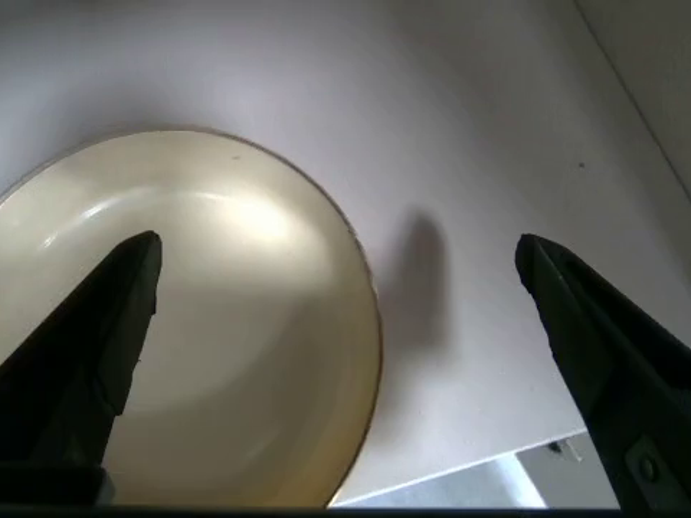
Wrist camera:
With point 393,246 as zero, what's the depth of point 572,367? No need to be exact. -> -6 cm
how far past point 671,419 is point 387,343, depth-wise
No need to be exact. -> 8 cm
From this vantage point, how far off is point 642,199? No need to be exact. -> 16 cm
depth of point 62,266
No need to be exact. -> 15 cm
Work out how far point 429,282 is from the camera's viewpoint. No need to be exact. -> 16 cm
